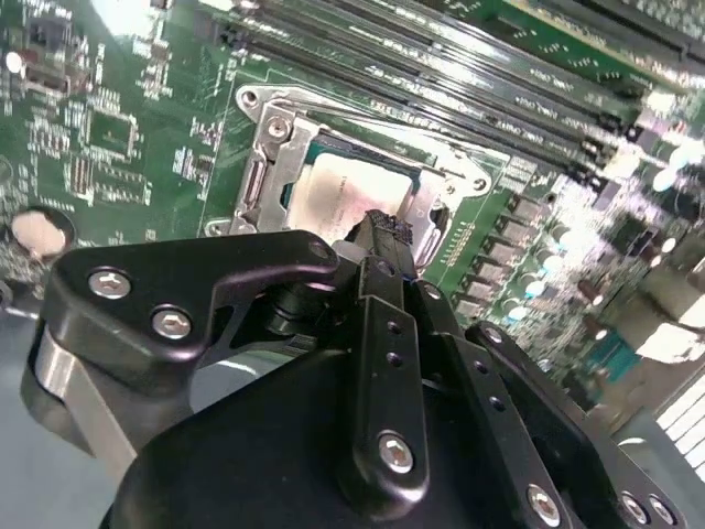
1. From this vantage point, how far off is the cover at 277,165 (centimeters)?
16.2cm.
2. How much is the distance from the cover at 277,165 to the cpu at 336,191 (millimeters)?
24mm.
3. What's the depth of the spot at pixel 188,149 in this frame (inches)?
6.5in.
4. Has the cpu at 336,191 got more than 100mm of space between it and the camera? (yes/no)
Yes.
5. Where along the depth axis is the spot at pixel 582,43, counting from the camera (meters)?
0.122m.
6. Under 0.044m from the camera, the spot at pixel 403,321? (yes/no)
No.
